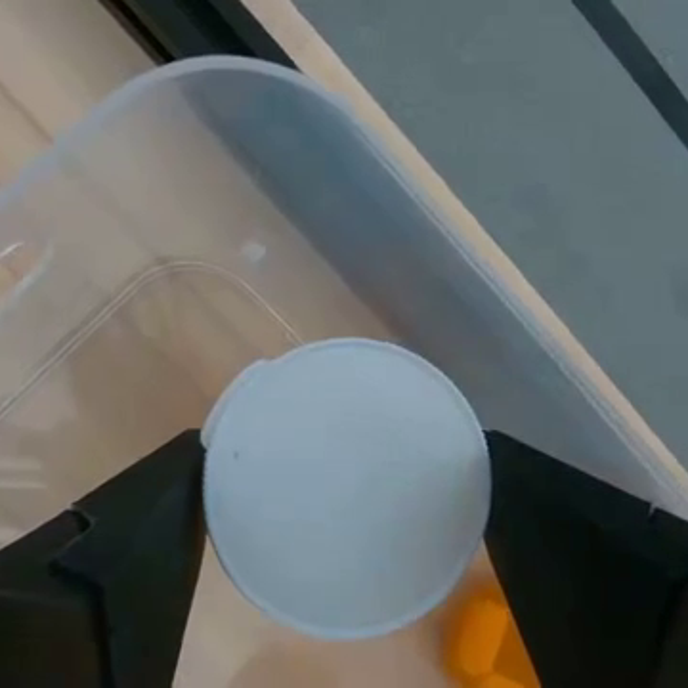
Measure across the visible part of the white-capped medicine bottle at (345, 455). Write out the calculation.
Physical size: about 4.6 cm
Edge pixels: (342, 338), (352, 636)
Apparent size = sqrt((352 - 342)^2 + (636 - 338)^2) = 298 px
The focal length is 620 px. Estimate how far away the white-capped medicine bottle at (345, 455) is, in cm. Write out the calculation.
Depth = focal length * physical size / apparent size = 620 * 4.6 / 298 = 9.6 cm
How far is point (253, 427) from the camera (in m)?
0.096
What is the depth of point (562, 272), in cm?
93.8
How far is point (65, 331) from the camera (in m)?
0.155
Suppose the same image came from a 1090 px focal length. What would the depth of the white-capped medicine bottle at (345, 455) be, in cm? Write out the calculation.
Depth = focal length * physical size / apparent size = 1090 * 4.6 / 298 = 16.8 cm
